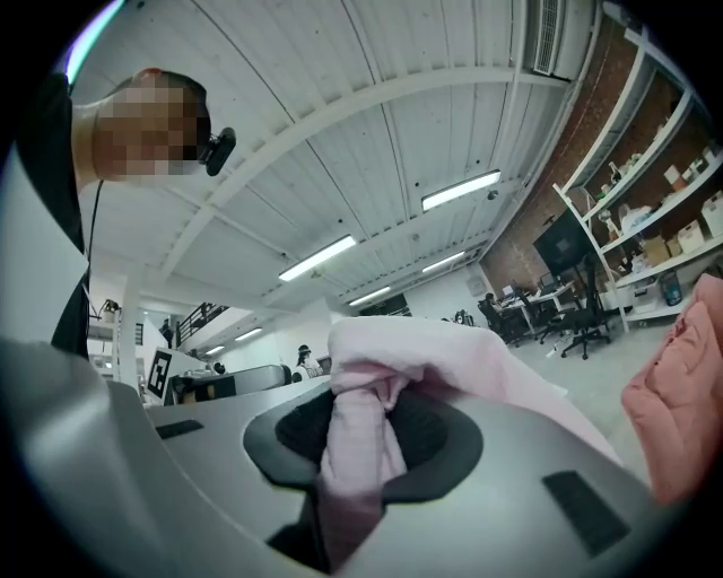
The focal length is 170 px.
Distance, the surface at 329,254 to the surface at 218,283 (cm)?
Around 251.2 centimeters.
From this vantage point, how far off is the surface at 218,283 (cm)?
Around 289.8 centimeters.
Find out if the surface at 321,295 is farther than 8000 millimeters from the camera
Nope.
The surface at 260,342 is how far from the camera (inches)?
Around 206.4 inches.
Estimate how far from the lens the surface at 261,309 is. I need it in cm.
Around 399.2 centimeters.
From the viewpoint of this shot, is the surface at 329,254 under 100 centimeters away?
Nope.
